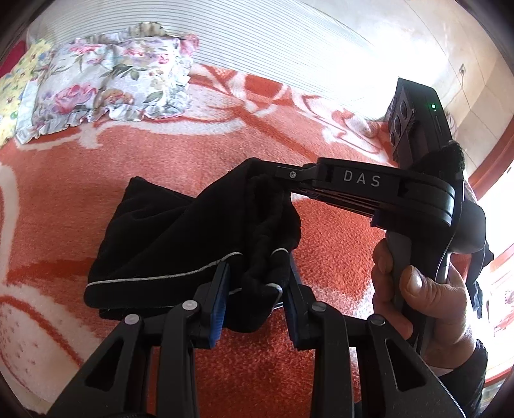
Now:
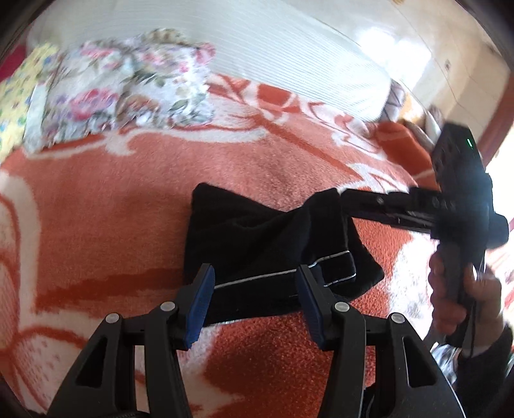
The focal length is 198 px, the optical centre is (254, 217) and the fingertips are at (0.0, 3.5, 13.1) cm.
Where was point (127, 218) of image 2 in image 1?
[81, 208]
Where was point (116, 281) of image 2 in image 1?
[62, 264]
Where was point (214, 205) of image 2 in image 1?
[131, 197]
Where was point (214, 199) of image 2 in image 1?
[134, 191]
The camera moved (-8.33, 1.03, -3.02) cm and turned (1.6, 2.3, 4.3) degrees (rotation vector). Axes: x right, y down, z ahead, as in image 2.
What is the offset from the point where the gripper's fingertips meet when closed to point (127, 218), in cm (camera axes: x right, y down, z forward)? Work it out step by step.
Match in image 1: (81, 208)
Lens distortion: too large to triangulate
Estimated depth ~ 21.0 cm
Right of the camera ~ -15.8 cm
Down from the camera ~ 0.1 cm
From the fingertips = (right, down, depth) - fingertips = (-15.8, 0.1, 21.0) - (0.0, 3.5, 13.1) = (-15.8, -3.4, 7.9) cm
Would the fingertips close on that exact spot? no
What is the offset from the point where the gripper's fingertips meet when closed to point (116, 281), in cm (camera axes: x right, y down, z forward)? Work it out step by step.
Match in image 1: (62, 264)
Lens distortion: too large to triangulate
Estimated depth ~ 16.5 cm
Right of the camera ~ -14.6 cm
Down from the camera ~ 6.8 cm
From the fingertips = (right, down, depth) - fingertips = (-14.6, 6.8, 16.5) - (0.0, 3.5, 13.1) = (-14.6, 3.3, 3.4) cm
Would the fingertips close on that exact spot? no
